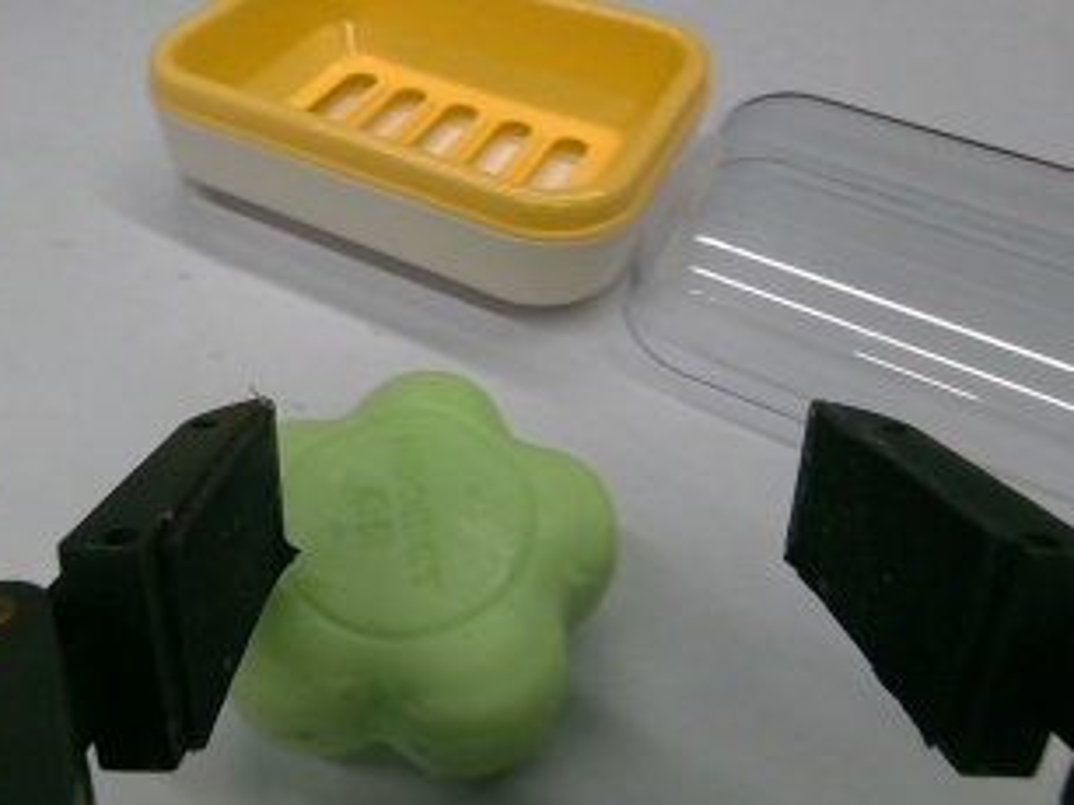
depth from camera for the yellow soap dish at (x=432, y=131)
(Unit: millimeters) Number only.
223
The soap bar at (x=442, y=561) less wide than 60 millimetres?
yes
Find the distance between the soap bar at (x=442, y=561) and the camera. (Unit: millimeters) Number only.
107
